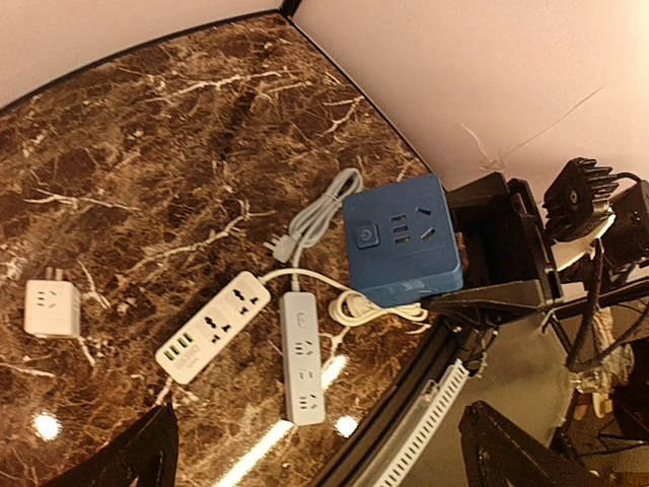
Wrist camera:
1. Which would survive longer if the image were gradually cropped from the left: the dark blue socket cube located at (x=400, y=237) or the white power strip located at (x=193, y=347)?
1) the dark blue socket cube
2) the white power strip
1) the dark blue socket cube
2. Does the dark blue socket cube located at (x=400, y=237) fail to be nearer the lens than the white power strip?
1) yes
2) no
2) no
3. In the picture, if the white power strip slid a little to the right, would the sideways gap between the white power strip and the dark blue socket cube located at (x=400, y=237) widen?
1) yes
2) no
2) no
